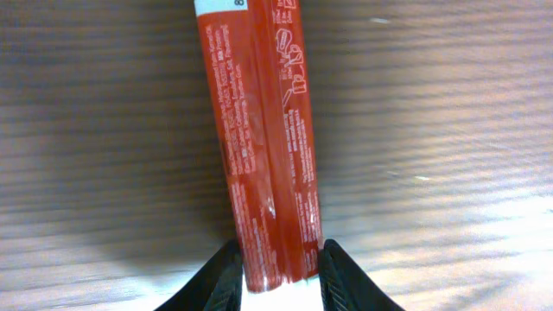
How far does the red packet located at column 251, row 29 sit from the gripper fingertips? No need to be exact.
Roughly 7 cm
